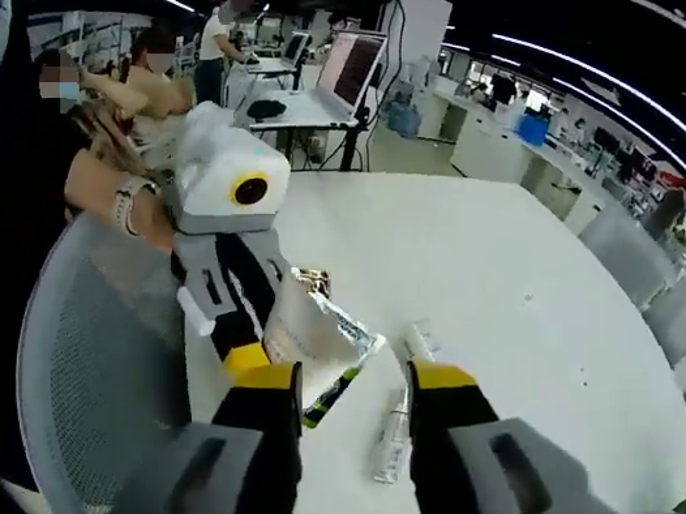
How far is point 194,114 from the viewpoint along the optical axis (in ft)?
0.453

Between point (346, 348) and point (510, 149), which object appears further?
point (510, 149)

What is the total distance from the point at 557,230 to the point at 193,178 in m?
1.029

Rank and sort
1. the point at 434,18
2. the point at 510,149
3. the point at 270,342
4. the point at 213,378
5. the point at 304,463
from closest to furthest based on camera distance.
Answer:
the point at 270,342 < the point at 304,463 < the point at 213,378 < the point at 510,149 < the point at 434,18

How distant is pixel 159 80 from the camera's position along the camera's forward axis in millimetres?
874

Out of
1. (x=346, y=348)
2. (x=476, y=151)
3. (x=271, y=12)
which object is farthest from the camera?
(x=271, y=12)

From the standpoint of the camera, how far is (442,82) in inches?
116.19

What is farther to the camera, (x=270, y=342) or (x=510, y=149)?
(x=510, y=149)

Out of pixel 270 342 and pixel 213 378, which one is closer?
pixel 270 342

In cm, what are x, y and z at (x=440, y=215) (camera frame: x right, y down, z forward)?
(23.2, -9.7, 62.5)

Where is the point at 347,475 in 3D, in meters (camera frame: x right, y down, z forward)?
(0.001, 0.230, 0.221)

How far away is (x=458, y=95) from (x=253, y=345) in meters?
4.078

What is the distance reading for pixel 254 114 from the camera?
556 mm

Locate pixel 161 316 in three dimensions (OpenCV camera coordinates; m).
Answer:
(-0.251, 0.085, 0.313)

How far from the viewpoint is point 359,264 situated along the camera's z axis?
0.457 meters

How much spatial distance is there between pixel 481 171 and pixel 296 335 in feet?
9.607

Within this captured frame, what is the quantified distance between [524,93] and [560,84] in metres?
0.830

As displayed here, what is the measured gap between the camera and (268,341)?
15.2 centimetres

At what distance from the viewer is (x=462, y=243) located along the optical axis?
55.8 centimetres

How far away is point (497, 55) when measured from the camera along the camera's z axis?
3692mm

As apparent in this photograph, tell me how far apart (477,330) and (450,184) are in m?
0.527

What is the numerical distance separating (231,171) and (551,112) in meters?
5.832

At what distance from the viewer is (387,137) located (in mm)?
3252
